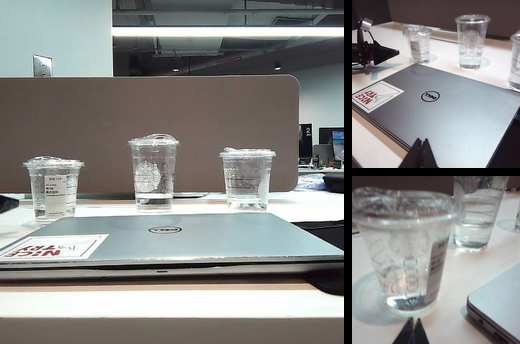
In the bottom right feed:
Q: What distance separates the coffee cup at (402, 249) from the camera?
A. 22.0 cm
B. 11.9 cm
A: B. 11.9 cm
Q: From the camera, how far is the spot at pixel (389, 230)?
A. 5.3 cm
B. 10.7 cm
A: B. 10.7 cm
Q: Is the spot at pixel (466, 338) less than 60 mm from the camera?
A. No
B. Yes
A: A. No
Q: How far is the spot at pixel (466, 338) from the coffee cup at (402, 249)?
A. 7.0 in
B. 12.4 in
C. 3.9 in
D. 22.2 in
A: C. 3.9 in
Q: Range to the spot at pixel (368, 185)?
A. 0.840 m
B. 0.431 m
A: B. 0.431 m
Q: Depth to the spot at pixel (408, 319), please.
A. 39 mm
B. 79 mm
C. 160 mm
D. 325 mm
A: C. 160 mm
